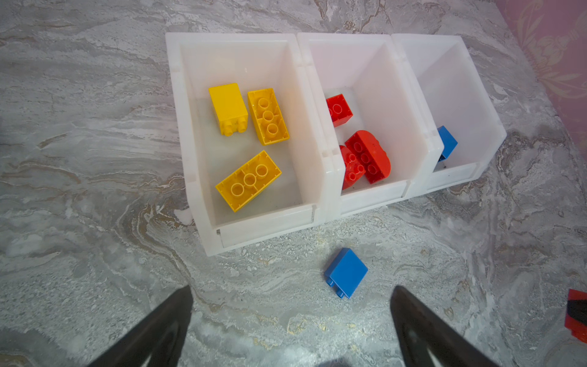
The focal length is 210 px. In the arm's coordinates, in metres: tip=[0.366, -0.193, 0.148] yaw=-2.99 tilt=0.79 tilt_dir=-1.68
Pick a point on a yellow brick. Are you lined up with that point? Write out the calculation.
Yellow brick: pixel (249, 180)
Spot straight below the gripper: (257, 268)
Offset right in the picture ~ -0.014 m
Offset up in the picture ~ 0.086 m
Picture right, in the arm's axes = (cos(yaw), sin(yaw)) = (cos(-2.99), sin(-2.99)) = (-0.989, -0.151)
Picture up, in the arm's axes = (-sin(yaw), cos(yaw)) = (0.151, -0.989)
Move = offset right * picture right + offset up * picture up = -0.014 * (-0.989, -0.151) + 0.086 * (0.151, -0.989) = (0.027, -0.083) m
New position = tip + move = (0.366, -0.193) + (0.027, -0.083) = (0.393, -0.276) m
Length of the move = sqrt(0.027**2 + (-0.083)**2) = 0.087 m
Lined up (within 0.02 m)? 0.087 >= 0.02, so no
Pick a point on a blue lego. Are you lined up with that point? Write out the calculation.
Blue lego: pixel (345, 273)
Spot straight below the gripper: (257, 268)
Offset right in the picture ~ 0.094 m
Offset up in the picture ~ -0.005 m
Picture right, in the arm's axes = (cos(yaw), sin(yaw)) = (cos(-2.99), sin(-2.99)) = (-0.989, -0.151)
Picture up, in the arm's axes = (-sin(yaw), cos(yaw)) = (0.151, -0.989)
Move = offset right * picture right + offset up * picture up = 0.094 * (-0.989, -0.151) + (-0.005) * (0.151, -0.989) = (-0.094, -0.009) m
New position = tip + move = (0.366, -0.193) + (-0.094, -0.009) = (0.272, -0.202) m
Length of the move = sqrt((-0.094)**2 + (-0.009)**2) = 0.094 m
Lined up (within 0.02 m)? 0.094 >= 0.02, so no
